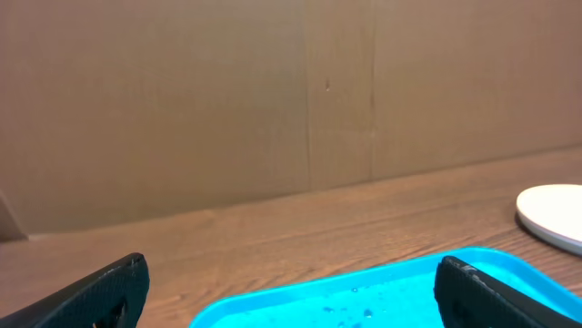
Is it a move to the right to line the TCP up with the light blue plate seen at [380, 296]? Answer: Yes.
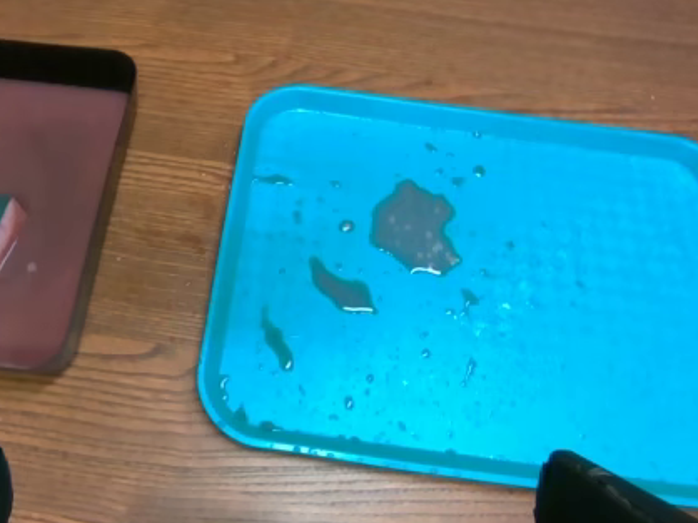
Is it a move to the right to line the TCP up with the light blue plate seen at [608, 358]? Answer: Yes.
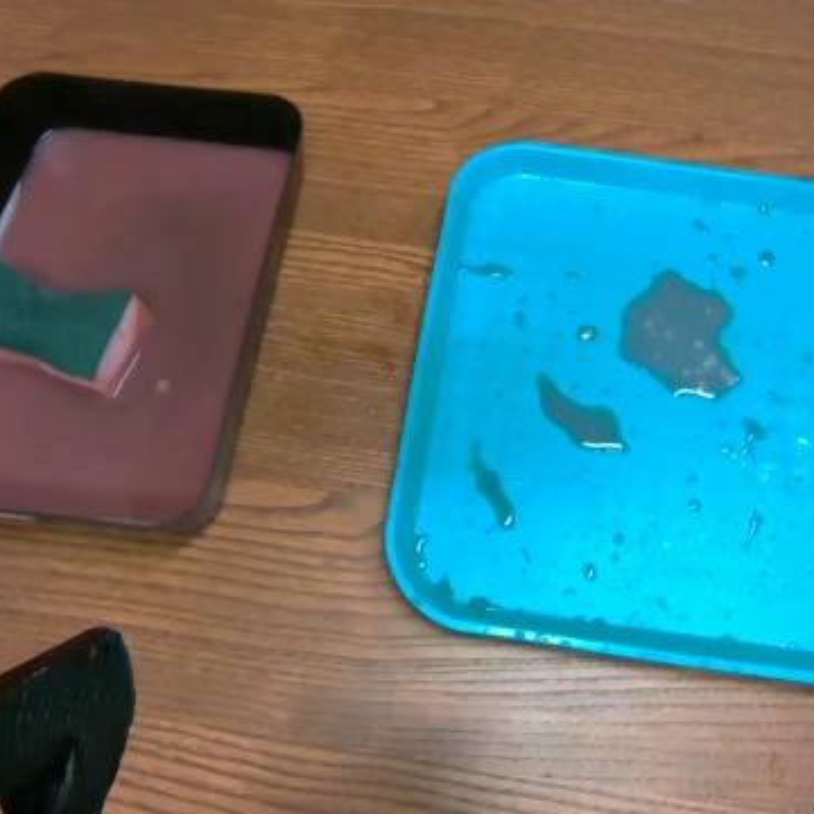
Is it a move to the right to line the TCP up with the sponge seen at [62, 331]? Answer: No.
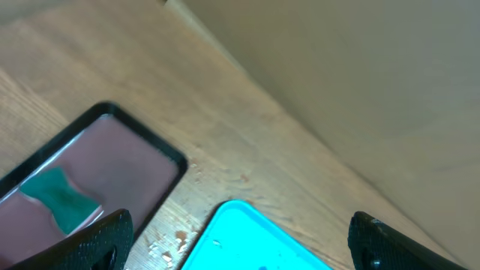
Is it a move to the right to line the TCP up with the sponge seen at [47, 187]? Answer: No.
